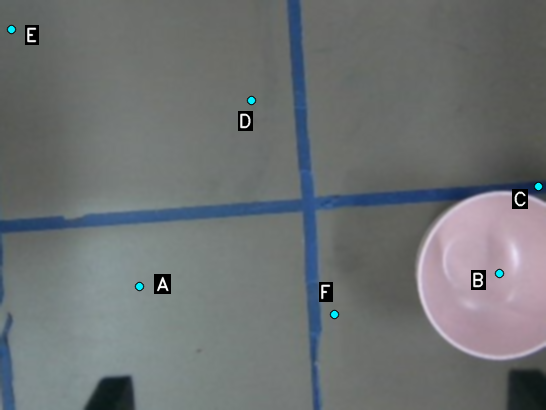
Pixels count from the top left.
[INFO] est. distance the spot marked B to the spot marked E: 41.8 cm
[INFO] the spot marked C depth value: 48.1 cm
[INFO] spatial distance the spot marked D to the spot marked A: 16.8 cm
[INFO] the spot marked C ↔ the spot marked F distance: 18.9 cm
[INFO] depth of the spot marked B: 48.1 cm
